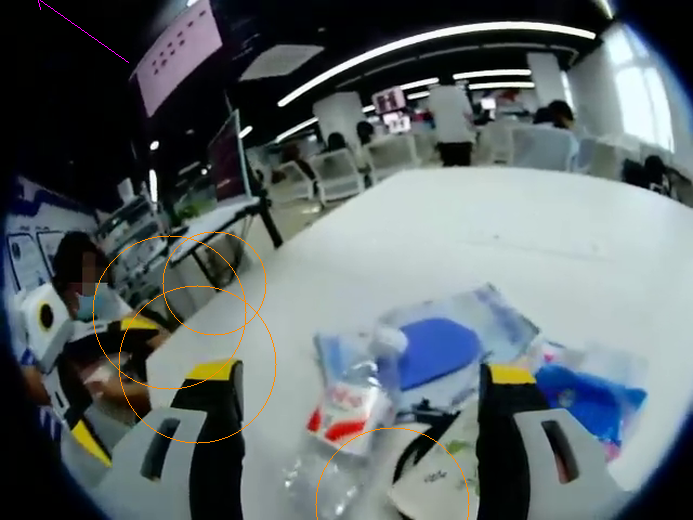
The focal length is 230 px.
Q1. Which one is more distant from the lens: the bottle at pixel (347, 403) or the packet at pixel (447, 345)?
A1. packet

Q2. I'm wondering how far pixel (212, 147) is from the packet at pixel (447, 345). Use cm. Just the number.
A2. 85.3

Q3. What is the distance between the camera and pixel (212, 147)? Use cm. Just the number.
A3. 59.9

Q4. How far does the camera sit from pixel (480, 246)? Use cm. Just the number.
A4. 34.7

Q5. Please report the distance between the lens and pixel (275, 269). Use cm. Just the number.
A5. 49.6

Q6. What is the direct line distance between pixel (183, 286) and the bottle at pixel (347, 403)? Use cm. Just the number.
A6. 172.1

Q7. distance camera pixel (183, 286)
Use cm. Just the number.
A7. 131.3

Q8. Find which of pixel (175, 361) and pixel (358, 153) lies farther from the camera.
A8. pixel (358, 153)

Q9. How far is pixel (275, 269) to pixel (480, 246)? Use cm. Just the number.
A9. 42.1

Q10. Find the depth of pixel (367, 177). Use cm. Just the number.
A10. 215.5

